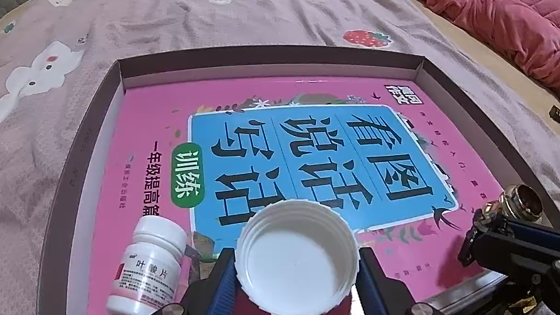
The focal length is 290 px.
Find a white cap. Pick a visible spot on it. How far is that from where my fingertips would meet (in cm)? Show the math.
Where the fingertips would meet: pixel (297, 255), depth ≈ 13.1 cm
White cap: pixel (298, 266), depth ≈ 11.6 cm
Ahead = object depth - fingertip depth = 11.6 - 13.1 = -1.5 cm
Right of the fingertips ≈ 0.0 cm
Down from the fingertips ≈ 0.1 cm
Total distance = √(ahead² + right² + down²) = √((-1.5)² + 0.0² + 0.1²) = 1.5 cm
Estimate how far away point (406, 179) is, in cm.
18.5
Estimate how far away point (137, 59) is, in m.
0.197
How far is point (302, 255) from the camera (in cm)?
11.8
